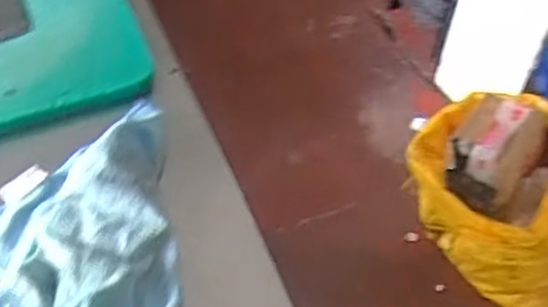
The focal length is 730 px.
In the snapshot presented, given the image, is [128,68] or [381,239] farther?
[381,239]

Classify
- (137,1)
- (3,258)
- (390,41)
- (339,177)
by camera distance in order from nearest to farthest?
(3,258) → (137,1) → (339,177) → (390,41)

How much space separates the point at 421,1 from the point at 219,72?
0.540 meters

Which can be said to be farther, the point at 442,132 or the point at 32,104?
the point at 442,132

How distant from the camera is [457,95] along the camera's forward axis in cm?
198.5

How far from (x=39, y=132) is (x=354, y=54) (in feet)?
4.205

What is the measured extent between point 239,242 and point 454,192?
0.745 metres

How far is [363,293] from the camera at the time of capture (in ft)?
5.101

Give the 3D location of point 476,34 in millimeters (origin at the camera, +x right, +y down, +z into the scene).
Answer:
(507, -300, 1860)

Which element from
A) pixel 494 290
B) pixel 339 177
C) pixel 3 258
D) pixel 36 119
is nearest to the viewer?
pixel 3 258

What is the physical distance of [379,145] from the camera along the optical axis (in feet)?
5.712

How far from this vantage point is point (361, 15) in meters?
1.952

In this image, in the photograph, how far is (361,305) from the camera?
1.550 m

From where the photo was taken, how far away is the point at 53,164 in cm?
69.6

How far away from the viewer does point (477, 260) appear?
1.408 metres

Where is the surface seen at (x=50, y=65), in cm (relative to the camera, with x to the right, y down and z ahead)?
(-23.1, -9.1, 73.0)

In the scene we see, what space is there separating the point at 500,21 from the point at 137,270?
4.989 ft

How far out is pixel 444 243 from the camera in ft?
4.678

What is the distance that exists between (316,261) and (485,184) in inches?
16.59

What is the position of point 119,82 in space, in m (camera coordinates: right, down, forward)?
(-0.157, -0.072, 0.725)

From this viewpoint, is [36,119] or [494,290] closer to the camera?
[36,119]

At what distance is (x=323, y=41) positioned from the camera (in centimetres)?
188.4

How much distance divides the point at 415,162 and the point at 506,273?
0.271 m
